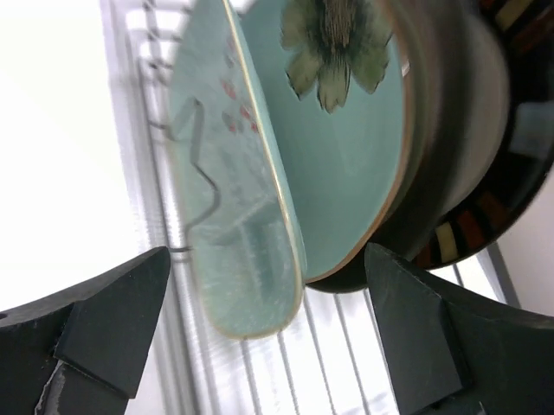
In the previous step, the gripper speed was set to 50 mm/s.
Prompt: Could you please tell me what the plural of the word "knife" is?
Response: The plural of "knife" is "knives".

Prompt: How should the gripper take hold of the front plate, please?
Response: Gently by its edge, lifting it straight out.

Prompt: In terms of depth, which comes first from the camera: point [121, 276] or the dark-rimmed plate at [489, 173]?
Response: point [121, 276]

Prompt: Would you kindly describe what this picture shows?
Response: Several plates, including pale teal ones with decorations, stand in a wire rack between two black gripper fingers.

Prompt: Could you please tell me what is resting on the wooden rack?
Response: The rack is wire, holding plates.

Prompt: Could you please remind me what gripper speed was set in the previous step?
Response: The gripper speed was set to 50 mm/s.

